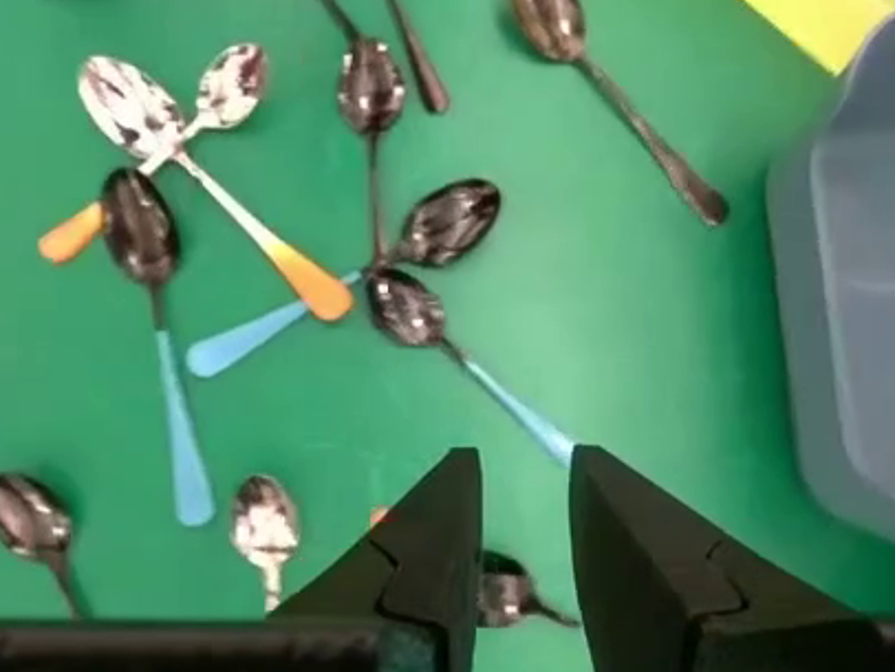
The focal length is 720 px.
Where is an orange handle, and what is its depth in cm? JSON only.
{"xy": [67, 241], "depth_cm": 41.0}
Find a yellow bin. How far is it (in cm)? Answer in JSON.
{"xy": [825, 3], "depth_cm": 46.5}
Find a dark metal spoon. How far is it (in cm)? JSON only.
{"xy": [27, 516], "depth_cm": 37.5}
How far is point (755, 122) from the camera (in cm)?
45.9
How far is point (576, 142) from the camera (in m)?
0.446
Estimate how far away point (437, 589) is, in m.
0.063
